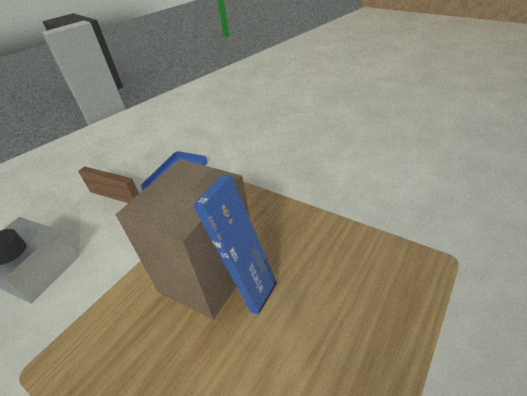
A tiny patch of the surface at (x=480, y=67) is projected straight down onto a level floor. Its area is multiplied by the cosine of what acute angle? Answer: ~0 deg
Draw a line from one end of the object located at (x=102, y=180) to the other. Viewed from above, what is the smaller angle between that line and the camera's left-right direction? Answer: ~25 deg
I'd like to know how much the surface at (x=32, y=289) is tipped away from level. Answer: ~90 deg
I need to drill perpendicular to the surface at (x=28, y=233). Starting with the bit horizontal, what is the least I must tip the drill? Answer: ~90 deg
